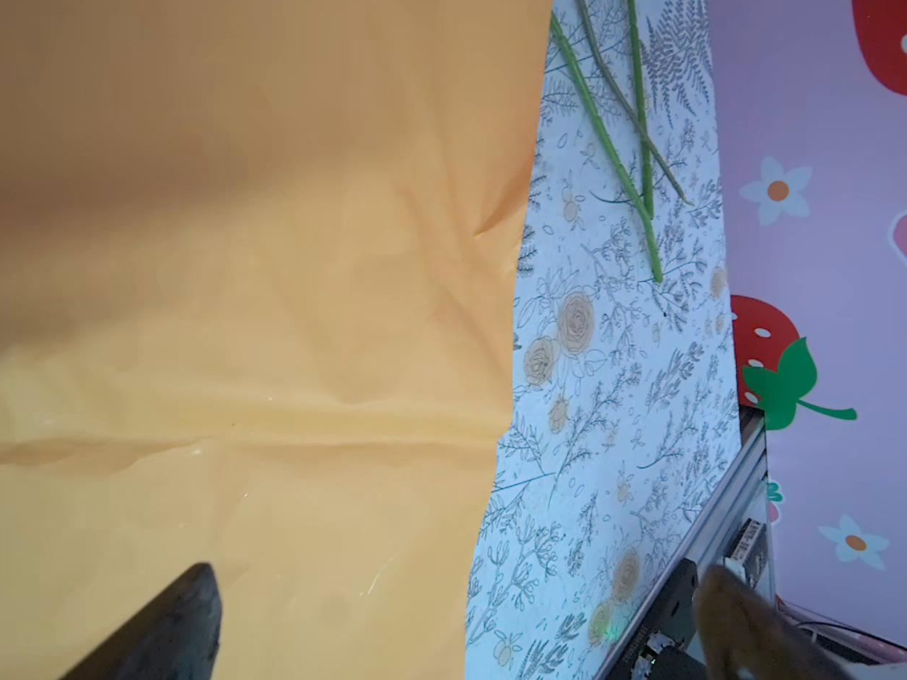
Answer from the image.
Operator: Given the fingertips' 10 centimetres straight-line range, does the rose stem at (565, 49) lie in range? True or false?
Robot: false
Operator: Which way along the left-right axis of the frame is the paper at (163, 91) from the hand?
Robot: left
Operator: would the paper at (163, 91) travel farther from the camera or closer to it on its way to the rose stem at (565, 49)?
Robot: farther
